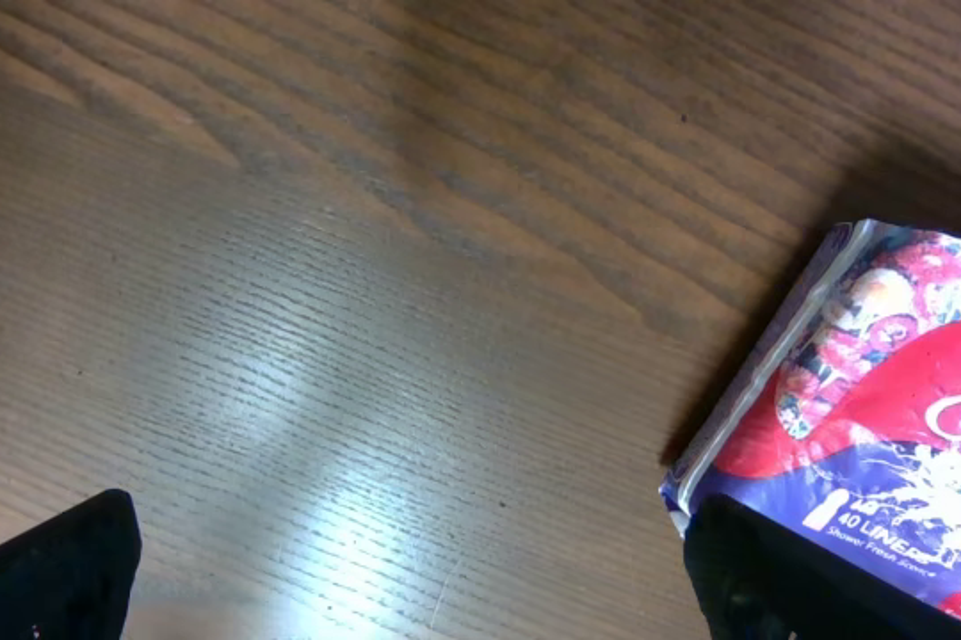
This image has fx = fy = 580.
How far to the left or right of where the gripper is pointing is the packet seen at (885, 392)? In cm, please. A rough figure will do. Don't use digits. fourteen centimetres right
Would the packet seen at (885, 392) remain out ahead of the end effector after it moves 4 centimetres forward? yep
